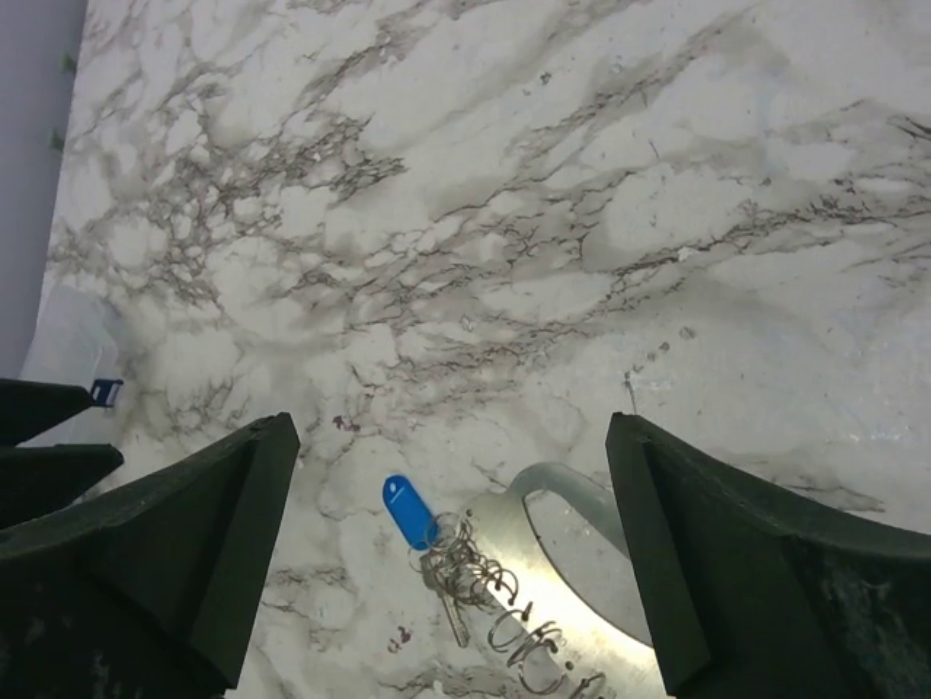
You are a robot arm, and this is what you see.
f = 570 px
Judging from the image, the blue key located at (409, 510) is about 4.9 centimeters long.
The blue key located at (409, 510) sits 33.3 centimeters from the camera.
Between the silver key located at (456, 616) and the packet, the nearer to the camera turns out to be the silver key.
